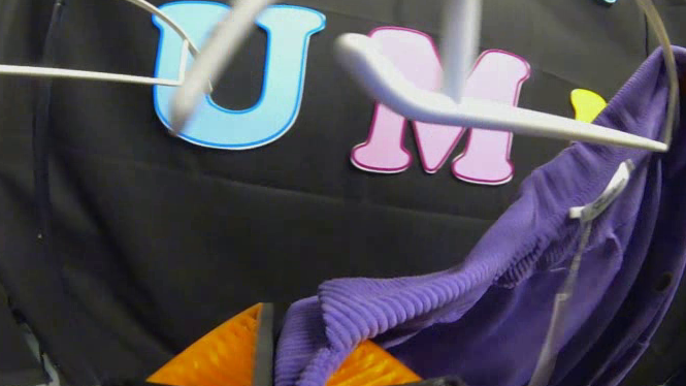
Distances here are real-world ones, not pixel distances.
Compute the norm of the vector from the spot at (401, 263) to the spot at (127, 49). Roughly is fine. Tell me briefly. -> 27 inches or so.
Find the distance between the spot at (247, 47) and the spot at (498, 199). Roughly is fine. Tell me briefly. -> Looks like 22 inches.
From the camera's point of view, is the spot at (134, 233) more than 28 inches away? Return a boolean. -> False
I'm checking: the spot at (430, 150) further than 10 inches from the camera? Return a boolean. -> True
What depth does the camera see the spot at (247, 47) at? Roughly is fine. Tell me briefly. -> That's 19 inches.
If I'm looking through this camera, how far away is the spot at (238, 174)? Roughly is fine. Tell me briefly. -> Its depth is about 21 inches.
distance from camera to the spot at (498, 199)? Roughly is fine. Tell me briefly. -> The camera is 23 inches from the spot at (498, 199).
